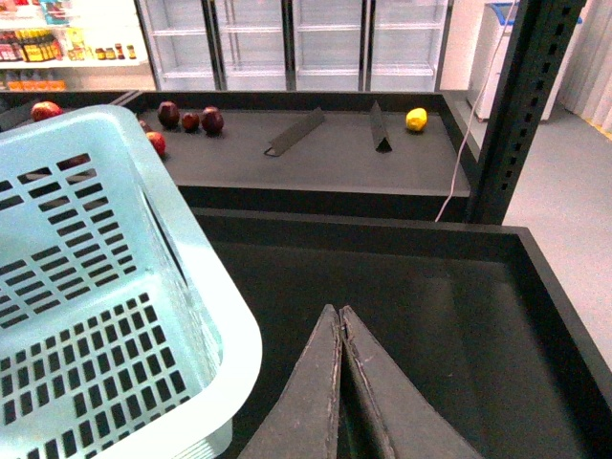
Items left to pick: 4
Input: Does the black post @ (516, 106) lie beyond 760 mm of the camera? Return JSON.
Output: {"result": false}
Input: depth from camera for the basket @ (116, 288)
Give it in millimetres. Return JSON.
Output: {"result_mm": 400}
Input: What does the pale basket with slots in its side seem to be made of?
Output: Plastic
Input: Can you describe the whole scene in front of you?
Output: A pale, slotted basket is at the left, next to a dark, empty-looking bin. Behind them is a dark tray holding several round red items and one yellow item. Shelves with colorful goods and an upright black post are in the background.
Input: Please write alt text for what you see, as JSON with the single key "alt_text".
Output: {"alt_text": "A pale slotted basket beside a dark bin, with a tray of red and yellow round items and shelves behind"}
Input: Along the viewing direction, how far away is the yellow fruit @ (416, 119) (millimetres)? Return JSON.
Output: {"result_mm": 1237}
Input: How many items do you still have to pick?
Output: 4 items
